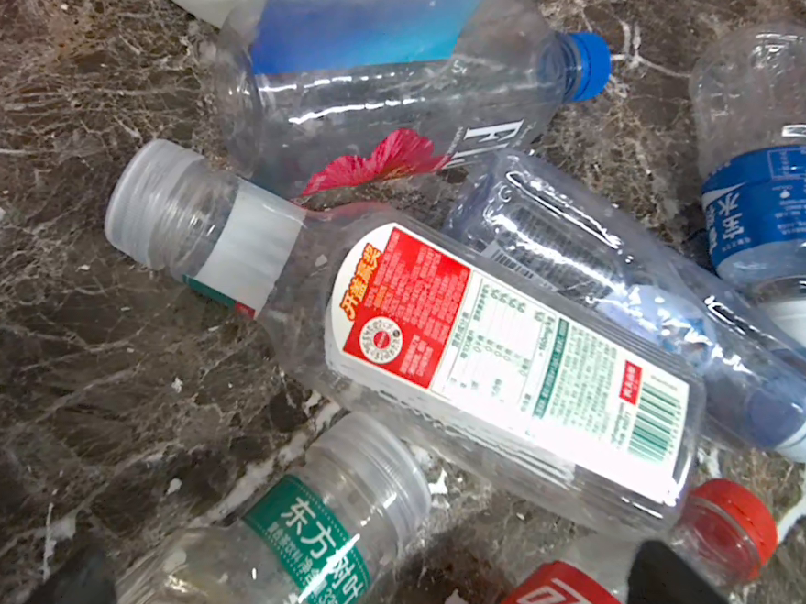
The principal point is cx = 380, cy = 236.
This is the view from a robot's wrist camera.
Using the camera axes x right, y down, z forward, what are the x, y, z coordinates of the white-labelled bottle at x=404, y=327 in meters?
(0.012, 0.030, 0.190)
